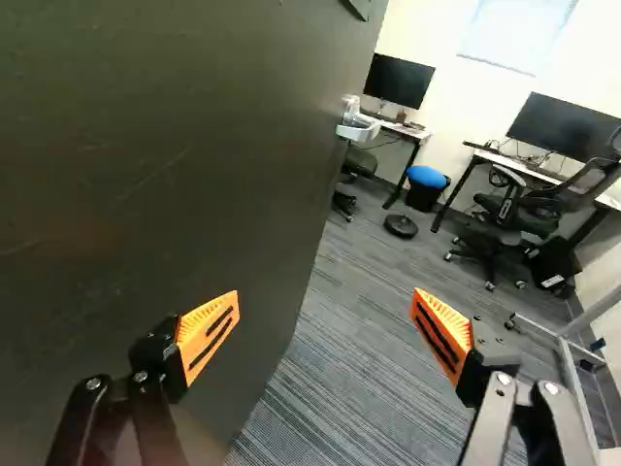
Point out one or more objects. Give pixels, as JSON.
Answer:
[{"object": "wheeled office chair", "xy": [587, 183]}]

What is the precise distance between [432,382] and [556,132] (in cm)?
213.2

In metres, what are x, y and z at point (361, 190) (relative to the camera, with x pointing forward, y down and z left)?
(2.725, -0.617, -0.503)

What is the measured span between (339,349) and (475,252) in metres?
1.658

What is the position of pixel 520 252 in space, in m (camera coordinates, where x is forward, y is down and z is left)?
(2.340, 0.106, -2.080)

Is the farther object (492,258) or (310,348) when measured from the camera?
(492,258)

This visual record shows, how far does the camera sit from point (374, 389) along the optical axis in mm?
1005

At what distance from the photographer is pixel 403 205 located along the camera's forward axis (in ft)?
8.721

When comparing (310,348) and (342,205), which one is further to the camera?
(342,205)

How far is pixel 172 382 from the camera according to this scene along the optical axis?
112 mm

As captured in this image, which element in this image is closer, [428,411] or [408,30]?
[428,411]

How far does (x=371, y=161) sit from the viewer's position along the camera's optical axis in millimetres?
1909

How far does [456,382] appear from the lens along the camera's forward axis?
4.73 inches

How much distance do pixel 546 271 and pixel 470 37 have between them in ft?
7.145

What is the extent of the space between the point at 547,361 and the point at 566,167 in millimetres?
1719

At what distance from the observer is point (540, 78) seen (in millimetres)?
1904

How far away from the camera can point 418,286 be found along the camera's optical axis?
1.599m

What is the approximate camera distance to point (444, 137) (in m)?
2.398
